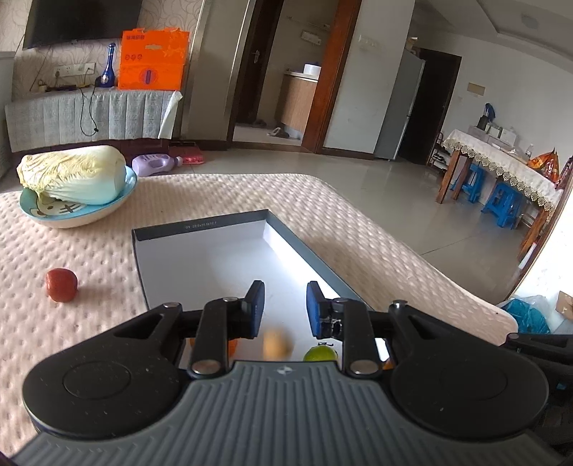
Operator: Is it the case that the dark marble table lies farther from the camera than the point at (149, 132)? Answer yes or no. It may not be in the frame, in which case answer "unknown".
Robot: unknown
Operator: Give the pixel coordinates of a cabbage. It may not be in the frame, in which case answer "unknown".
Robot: (72, 176)
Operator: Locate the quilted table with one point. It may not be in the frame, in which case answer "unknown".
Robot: (90, 323)
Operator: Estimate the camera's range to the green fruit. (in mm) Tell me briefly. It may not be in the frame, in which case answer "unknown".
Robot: Looking through the camera, the green fruit is about 192 mm away.
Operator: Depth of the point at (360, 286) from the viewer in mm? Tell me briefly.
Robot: Seen from the camera, the point at (360, 286) lies at a depth of 319 mm.
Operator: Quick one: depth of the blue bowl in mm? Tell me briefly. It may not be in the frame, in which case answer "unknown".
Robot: Looking through the camera, the blue bowl is about 303 mm away.
